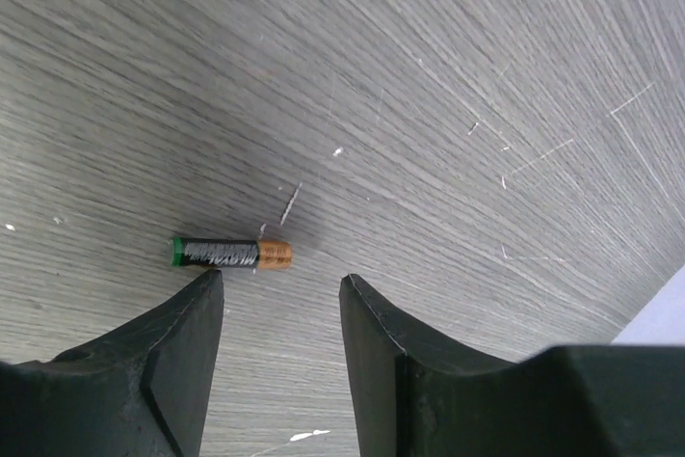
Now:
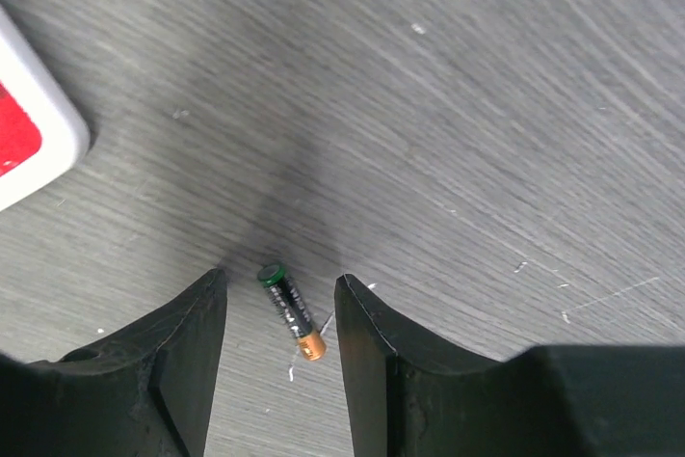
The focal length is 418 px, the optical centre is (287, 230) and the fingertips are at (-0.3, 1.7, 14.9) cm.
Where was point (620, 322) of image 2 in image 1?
[542, 186]
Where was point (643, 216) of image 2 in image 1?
[570, 75]
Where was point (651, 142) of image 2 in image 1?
out of view
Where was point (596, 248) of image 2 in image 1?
[533, 108]
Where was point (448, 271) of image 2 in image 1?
[411, 133]
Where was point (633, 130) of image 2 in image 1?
out of view
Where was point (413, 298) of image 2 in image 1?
[378, 165]
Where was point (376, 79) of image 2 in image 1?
out of view
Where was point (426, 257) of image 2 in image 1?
[392, 116]
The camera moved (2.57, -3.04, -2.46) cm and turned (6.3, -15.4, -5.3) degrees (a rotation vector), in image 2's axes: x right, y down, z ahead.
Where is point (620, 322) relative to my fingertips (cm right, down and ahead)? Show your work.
In image 1: (542, 186)
Lens distortion: small
Corrected for the turn = (542, 186) rotated by (-6.3, 15.4, 5.3) degrees = (732, 263)
Disparity in x = 732 - 620 = 112 px
Pixels from centre = 732 - 287 = 445 px
Depth = (focal length · move right - pixels from centre · move ahead) / disparity = (418 · 2.57 - 445 · (-2.46)) / 112 = (1074.26 - (-1094.7)) / 112 = 2168.96 / 112 = 19.4 cm
Right of the camera ≈ 15.7 cm
Down from the camera ≈ 4.3 cm
Offset = (right, down, depth) - fingertips = (15.7, 4.3, 19.4) - (-0.3, 1.7, 14.9) = (16.0, 2.6, 4.5) cm
If I closed now, would that point be between the fingertips? no
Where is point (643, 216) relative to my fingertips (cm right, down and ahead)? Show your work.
In image 1: (570, 75)
Lens distortion: small
Corrected for the turn = (570, 75) rotated by (-6.3, 15.4, 5.3) degrees = (776, 130)
Disparity in x = 776 - 643 = 133 px
Pixels from centre = 776 - 287 = 489 px
Depth = (focal length · move right - pixels from centre · move ahead) / disparity = (418 · 2.57 - 489 · (-2.46)) / 133 = (1074.26 - (-1202.94)) / 133 = 2277.2 / 133 = 17.1 cm
Right of the camera = (x - centre x) · depth / focal length = (643 - 287) · 17.1 / 418 = 14.6 cm
Down from the camera = (y - centre y) · depth / focal length = (216 - 230) · 17.1 / 418 = -0.6 cm
Offset = (right, down, depth) - fingertips = (14.6, -0.6, 17.1) - (-0.3, 1.7, 14.9) = (14.9, -2.3, 2.2) cm
If I closed now, would that point be between the fingertips? no
